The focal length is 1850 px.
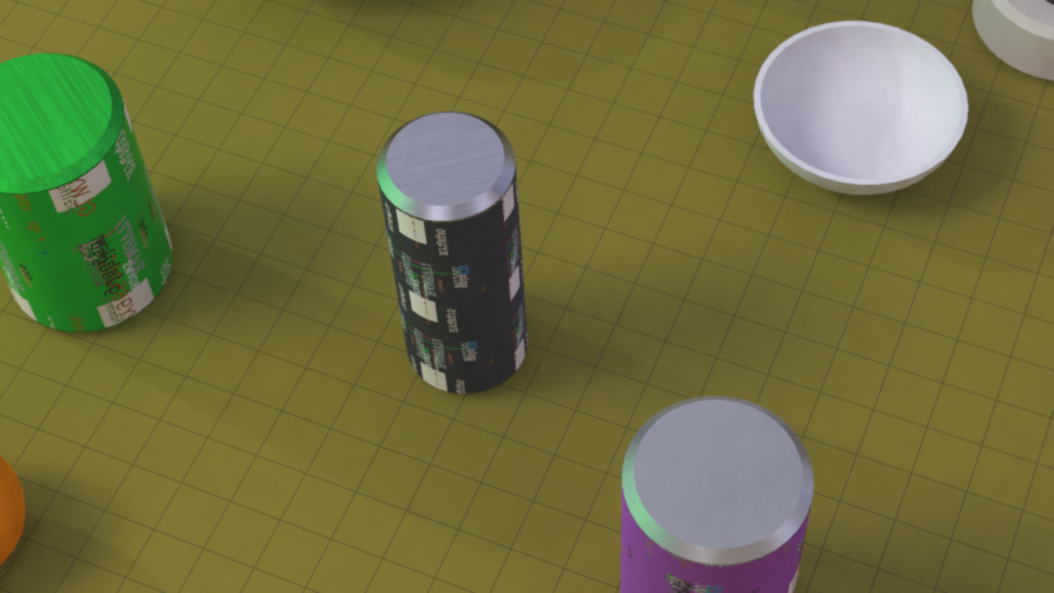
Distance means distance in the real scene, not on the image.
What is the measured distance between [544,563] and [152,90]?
320mm

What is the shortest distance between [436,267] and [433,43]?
0.747 feet

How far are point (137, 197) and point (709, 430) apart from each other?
0.280 meters

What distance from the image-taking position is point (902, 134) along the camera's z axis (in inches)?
33.99

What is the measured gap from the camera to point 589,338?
81.1cm

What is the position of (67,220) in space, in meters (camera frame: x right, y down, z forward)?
(-0.187, -0.031, 0.753)

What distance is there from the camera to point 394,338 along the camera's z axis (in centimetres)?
81.5

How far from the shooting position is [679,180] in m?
0.858

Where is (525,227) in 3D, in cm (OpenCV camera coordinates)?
(-0.1, -3.2, 84.6)

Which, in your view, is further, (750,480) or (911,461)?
(911,461)

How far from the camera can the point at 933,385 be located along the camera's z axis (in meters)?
0.791

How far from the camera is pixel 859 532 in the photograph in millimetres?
754

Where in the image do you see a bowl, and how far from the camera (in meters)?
(860, 106), 0.874 meters

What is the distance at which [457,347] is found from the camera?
0.762 m

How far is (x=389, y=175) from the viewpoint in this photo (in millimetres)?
696

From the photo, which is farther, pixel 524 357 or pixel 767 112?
pixel 767 112

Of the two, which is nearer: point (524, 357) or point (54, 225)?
point (54, 225)

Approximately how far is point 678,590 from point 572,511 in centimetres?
12.6
